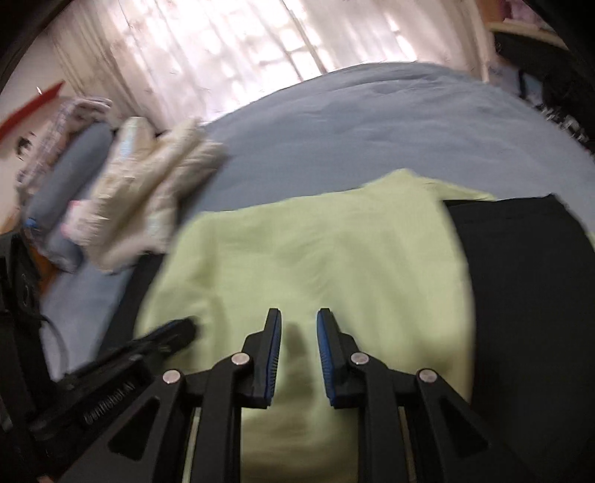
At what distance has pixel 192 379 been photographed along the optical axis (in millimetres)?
67

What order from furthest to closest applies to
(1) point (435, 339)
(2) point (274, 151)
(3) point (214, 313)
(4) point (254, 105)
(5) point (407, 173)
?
(4) point (254, 105)
(2) point (274, 151)
(5) point (407, 173)
(3) point (214, 313)
(1) point (435, 339)

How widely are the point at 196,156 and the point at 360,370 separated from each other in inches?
16.46

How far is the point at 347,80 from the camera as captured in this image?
58.4 cm

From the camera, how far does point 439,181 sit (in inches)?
7.38

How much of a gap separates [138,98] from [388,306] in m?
1.582

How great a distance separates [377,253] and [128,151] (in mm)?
442

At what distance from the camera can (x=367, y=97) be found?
16.13 inches

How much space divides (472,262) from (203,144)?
1.495ft

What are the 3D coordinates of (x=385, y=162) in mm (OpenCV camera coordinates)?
(104, -112, 242)

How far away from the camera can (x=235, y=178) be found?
14.25 inches

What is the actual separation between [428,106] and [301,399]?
1.562 feet

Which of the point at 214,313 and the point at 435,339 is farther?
the point at 214,313

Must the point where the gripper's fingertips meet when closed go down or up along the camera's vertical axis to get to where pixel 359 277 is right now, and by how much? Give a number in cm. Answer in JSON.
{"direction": "up", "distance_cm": 2.3}

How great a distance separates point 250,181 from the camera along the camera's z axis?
0.330m

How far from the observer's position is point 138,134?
0.309m

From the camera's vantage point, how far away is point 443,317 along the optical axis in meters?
0.102

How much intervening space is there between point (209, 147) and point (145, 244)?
0.222 metres

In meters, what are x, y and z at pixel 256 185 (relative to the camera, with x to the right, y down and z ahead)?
(-0.061, -0.101, 0.315)

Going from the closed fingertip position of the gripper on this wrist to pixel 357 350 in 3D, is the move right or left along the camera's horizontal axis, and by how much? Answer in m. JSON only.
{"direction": "right", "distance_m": 0.023}

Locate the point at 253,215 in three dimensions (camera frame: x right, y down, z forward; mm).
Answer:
(-43, -38, 211)

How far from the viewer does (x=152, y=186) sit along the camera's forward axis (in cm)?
29.7

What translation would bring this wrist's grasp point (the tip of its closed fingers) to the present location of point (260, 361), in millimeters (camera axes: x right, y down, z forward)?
(-15, 4, -50)

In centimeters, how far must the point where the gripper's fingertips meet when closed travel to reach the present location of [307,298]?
2.0

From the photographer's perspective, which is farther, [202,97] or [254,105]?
[202,97]

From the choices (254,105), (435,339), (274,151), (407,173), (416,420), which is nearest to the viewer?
(416,420)
